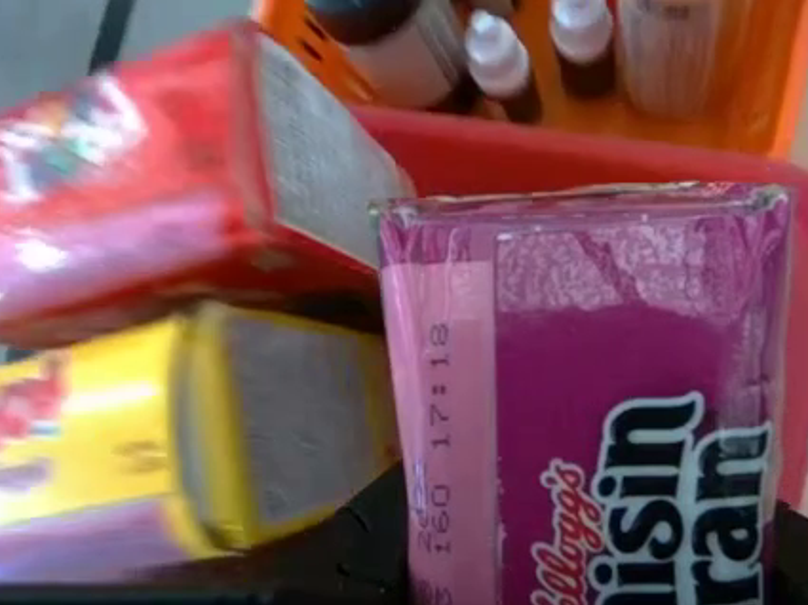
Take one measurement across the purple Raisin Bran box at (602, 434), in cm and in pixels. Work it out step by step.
Physical size ≈ 3.6 cm
Edges: (404, 438), (776, 432)
Size in the image = sqrt((776 - 404)^2 + (438 - 432)^2) = 372 px
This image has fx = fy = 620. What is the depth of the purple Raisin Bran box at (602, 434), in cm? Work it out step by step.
Depth = focal length * physical size / size in the image = 620 * 3.6 / 372 = 6.0 cm
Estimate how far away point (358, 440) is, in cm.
13.4
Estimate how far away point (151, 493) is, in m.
0.093
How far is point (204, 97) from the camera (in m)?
0.102
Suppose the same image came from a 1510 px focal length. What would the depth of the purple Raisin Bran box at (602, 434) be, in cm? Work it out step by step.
Depth = focal length * physical size / size in the image = 1510 * 3.6 / 372 = 14.6 cm
